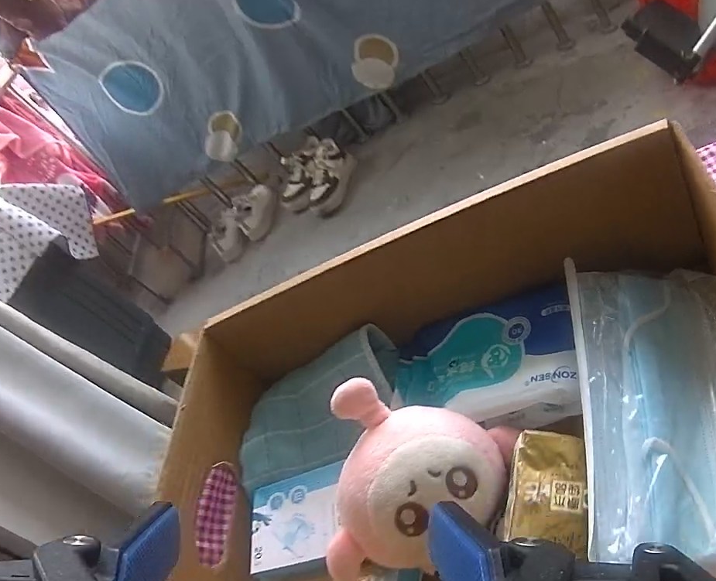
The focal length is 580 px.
Prompt: Compare the depth of the surface at (92, 359) and the surface at (574, 220); which is closer to the camera?
Response: surface at (574, 220)

Prompt: In the actual world, the surface at (121, 474) is how far from the surface at (574, 220)? I need it in m. Just the number.
Response: 1.140

Prompt: Which is further into the scene, the surface at (670, 273) or the surface at (611, 486)?
Response: surface at (670, 273)

Prompt: Between the surface at (121, 474) and the surface at (252, 97), which is at greater depth?
Response: surface at (252, 97)

